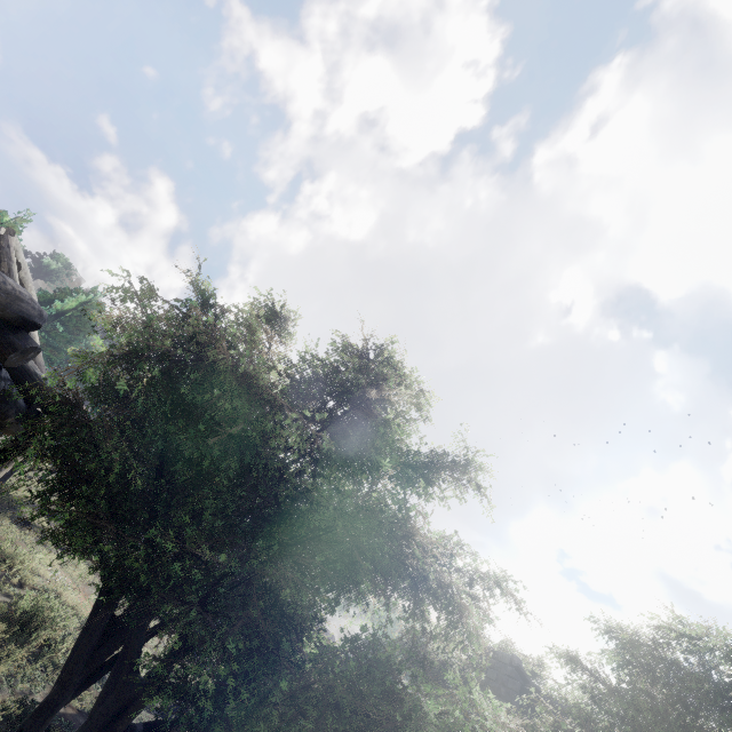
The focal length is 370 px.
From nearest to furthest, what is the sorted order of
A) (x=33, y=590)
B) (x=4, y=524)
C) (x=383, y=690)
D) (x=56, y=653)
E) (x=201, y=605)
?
(x=383, y=690) < (x=201, y=605) < (x=56, y=653) < (x=33, y=590) < (x=4, y=524)

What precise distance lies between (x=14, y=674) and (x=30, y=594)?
10.8 ft

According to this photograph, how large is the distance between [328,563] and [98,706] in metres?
3.43

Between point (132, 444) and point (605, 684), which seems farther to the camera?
point (605, 684)

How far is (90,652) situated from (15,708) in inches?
206

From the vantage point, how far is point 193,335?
11.8 ft

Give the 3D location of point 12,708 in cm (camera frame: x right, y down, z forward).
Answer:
(-691, 668, 714)

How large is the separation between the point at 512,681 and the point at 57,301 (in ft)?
120

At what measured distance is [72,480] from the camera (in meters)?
5.73

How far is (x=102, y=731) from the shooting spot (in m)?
4.27

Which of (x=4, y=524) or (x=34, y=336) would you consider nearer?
(x=4, y=524)

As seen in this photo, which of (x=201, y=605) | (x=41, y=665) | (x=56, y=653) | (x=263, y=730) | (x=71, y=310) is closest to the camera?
(x=263, y=730)

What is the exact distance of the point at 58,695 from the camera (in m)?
4.75

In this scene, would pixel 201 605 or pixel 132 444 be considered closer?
pixel 201 605

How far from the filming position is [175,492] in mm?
4848

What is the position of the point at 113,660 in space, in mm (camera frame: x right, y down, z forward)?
(-3599, 4203, 5223)

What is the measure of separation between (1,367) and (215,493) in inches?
135

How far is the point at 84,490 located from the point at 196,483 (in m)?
1.75

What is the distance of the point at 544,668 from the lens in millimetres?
19969

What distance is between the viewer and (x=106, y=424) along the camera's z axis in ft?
14.4

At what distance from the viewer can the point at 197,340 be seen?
3.96 metres

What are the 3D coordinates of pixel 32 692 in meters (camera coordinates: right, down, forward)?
(-7.47, 7.31, 8.20)

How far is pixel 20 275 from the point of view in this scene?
14.5m
